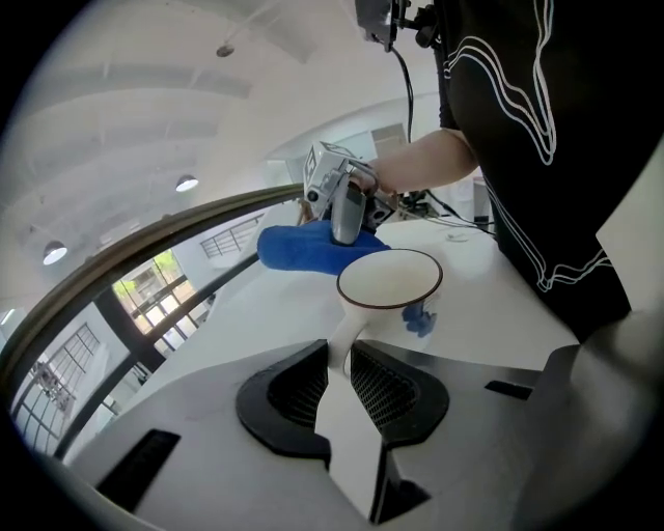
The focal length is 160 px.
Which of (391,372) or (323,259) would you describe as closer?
(391,372)

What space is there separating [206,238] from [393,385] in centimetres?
568.1

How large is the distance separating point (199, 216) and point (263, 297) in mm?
333

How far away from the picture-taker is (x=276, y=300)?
31.8 centimetres

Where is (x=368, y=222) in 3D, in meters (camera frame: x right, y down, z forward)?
(0.052, -0.067, 0.242)

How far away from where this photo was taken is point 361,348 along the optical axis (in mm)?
90

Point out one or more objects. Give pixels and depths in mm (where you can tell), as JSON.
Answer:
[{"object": "cloth", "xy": [311, 248], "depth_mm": 144}, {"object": "mug", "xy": [390, 290]}]

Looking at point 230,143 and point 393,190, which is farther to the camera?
point 230,143

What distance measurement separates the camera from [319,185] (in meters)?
0.22

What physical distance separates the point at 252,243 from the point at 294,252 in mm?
2291

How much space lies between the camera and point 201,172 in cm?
289.2

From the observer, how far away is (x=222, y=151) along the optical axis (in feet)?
8.63

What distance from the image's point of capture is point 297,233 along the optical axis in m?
0.15

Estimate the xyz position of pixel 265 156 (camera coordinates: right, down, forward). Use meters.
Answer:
(-1.543, -2.369, 2.840)

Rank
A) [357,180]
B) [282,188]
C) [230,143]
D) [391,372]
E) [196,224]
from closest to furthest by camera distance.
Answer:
[391,372], [357,180], [196,224], [282,188], [230,143]

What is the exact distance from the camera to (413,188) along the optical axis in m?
0.26

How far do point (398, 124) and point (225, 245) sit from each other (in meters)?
5.73

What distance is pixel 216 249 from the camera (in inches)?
160.94
